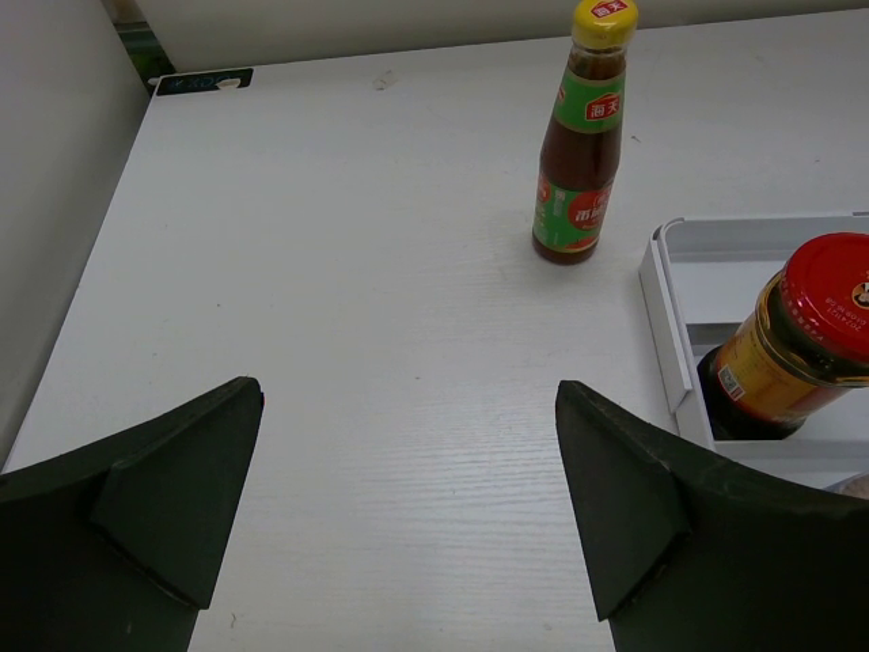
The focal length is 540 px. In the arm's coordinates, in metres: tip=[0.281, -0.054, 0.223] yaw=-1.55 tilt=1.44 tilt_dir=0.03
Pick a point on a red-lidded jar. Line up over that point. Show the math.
Red-lidded jar: pixel (797, 353)
Spot straight below the gripper: (440, 540)
Error right in the image ≈ 0.170 m
Error up in the image ≈ 0.055 m
Image right, in the arm's axes = (cos(yaw), sin(yaw)) = (cos(-1.55), sin(-1.55)) = (0.021, -1.000)
Image up, in the arm's axes = (-sin(yaw), cos(yaw)) = (1.000, 0.021)
Move = error right * image right + error up * image up = 0.170 * (0.021, -1.000) + 0.055 * (1.000, 0.021) = (0.059, -0.169) m
New position = tip + move = (0.281, -0.054) + (0.059, -0.169) = (0.340, -0.223) m
Distance to move = sqrt(0.059^2 + (-0.169)^2) = 0.179 m
Lined up before the move (within 0.02 m)? 0.179 >= 0.02, so no
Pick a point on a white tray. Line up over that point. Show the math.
White tray: pixel (704, 272)
Spot straight below the gripper: (440, 540)
Error right in the image ≈ 0.202 m
Error up in the image ≈ 0.185 m
Image right, in the arm's axes = (cos(yaw), sin(yaw)) = (cos(-1.55), sin(-1.55)) = (0.021, -1.000)
Image up, in the arm's axes = (-sin(yaw), cos(yaw)) = (1.000, 0.021)
Move = error right * image right + error up * image up = 0.202 * (0.021, -1.000) + 0.185 * (1.000, 0.021) = (0.189, -0.198) m
New position = tip + move = (0.281, -0.054) + (0.189, -0.198) = (0.470, -0.252) m
Distance to move = sqrt(0.189^2 + (-0.198)^2) = 0.274 m
Lined up before the move (within 0.02 m)? 0.274 >= 0.02, so no
